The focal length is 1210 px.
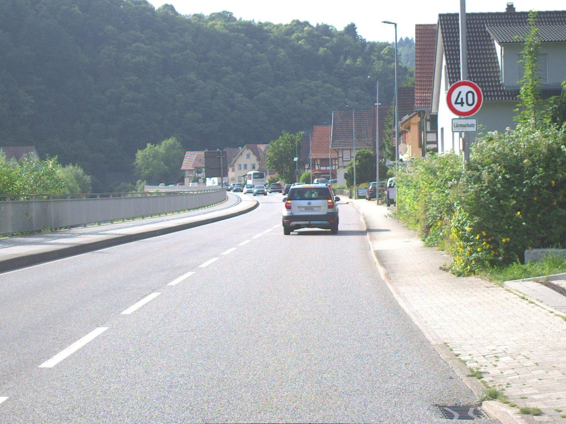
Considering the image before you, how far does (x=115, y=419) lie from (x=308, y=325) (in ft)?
18.7

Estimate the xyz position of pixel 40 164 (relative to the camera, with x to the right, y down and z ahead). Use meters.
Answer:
(-7.65, -1.48, 38.27)

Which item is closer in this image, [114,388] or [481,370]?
[114,388]

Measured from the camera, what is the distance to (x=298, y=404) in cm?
861

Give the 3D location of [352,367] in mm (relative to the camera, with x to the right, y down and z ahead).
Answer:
(590, 1323, 10355)

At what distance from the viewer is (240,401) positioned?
878cm

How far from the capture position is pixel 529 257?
62.7 ft

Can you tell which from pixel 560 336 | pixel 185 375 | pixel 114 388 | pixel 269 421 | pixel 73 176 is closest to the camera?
pixel 269 421

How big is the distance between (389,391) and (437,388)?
0.47 m

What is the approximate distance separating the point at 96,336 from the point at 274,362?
2.59 m

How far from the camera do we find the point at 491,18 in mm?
56241

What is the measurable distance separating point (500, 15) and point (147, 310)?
44.0 m

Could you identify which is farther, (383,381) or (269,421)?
(383,381)

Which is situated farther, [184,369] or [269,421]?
[184,369]

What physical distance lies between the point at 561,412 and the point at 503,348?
10.7ft

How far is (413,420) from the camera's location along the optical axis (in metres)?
8.12

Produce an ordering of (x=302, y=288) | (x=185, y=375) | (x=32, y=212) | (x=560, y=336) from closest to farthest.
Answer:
(x=185, y=375) < (x=560, y=336) < (x=302, y=288) < (x=32, y=212)

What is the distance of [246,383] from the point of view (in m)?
9.57

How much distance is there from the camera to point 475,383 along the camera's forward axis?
375 inches

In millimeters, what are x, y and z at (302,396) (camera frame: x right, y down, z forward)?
(143, 1363, 8980)

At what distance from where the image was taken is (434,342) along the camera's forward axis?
473 inches

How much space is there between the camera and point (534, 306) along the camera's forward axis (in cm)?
1458

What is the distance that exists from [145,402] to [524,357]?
3595mm
